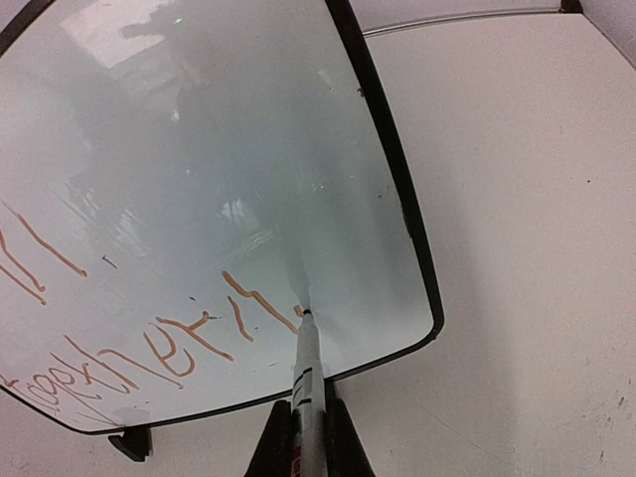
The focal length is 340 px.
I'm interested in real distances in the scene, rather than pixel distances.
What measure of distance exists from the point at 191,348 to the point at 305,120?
0.373 ft

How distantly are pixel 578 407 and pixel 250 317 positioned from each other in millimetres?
188

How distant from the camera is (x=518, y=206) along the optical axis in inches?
8.09

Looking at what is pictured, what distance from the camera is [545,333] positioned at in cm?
16.4

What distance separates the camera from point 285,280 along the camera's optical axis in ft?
0.425

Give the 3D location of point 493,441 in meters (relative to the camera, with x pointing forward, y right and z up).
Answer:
(0.148, 0.101, -0.111)

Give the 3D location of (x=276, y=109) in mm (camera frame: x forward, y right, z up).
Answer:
(90, -9, 36)

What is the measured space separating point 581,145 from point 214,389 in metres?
0.311

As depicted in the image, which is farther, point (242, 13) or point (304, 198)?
point (304, 198)

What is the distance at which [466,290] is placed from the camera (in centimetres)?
19.5

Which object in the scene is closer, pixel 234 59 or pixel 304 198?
pixel 234 59

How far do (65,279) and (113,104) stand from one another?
0.076 meters

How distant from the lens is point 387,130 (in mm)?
97

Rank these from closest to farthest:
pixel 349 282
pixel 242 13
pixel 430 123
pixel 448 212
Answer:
pixel 242 13
pixel 349 282
pixel 448 212
pixel 430 123

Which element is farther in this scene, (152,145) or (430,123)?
(430,123)

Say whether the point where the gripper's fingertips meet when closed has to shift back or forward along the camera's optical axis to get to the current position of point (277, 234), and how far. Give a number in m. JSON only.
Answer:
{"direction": "forward", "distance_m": 0.022}

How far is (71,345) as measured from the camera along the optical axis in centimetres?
13.7

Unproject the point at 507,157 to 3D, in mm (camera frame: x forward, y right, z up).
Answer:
(225, 148, 63)

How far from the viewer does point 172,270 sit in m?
0.119

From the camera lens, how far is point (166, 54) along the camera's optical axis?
0.246 ft

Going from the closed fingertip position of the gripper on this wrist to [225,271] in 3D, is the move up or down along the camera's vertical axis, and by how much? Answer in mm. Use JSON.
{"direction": "up", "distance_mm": 40}

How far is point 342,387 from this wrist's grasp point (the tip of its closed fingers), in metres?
0.109

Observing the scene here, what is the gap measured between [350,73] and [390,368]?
0.164 metres

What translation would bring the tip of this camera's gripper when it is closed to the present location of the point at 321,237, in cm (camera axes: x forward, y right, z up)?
(2.5, 0.1, 5.2)

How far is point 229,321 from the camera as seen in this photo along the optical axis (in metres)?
0.139

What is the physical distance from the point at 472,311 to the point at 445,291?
0.070ft

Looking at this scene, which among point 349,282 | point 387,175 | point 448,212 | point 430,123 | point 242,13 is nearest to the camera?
point 242,13
